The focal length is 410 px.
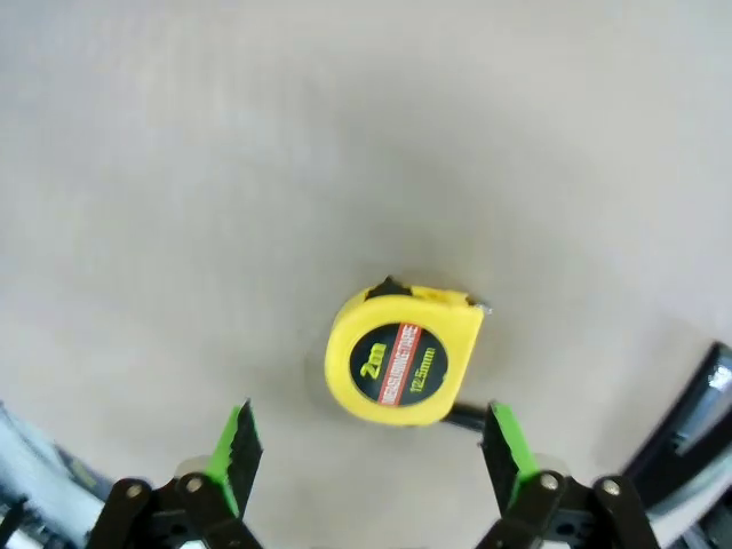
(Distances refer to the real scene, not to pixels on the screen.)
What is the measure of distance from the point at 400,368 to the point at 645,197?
13.3 cm

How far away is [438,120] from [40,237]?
200mm

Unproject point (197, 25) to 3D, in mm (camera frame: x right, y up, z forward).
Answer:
(-67, 104, 134)

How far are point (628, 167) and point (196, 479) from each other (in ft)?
0.65

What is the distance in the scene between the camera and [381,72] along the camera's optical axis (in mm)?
141

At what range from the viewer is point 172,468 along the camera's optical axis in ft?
0.71

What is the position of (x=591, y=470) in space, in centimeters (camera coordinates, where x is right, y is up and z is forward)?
(13.9, -11.4, 20.9)

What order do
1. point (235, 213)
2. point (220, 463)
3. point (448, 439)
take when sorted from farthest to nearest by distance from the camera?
point (448, 439)
point (235, 213)
point (220, 463)

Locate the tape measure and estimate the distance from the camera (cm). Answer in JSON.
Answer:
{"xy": [400, 358], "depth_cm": 15.8}

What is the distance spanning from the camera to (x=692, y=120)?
0.14m

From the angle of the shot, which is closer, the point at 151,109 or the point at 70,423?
the point at 151,109

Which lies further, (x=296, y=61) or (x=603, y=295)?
(x=603, y=295)

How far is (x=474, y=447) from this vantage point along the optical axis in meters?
0.20

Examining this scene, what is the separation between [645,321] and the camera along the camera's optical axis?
174 mm

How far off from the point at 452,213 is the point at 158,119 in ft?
0.42

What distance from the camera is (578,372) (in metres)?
0.18

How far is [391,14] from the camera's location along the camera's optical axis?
0.435 ft

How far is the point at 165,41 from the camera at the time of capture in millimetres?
136
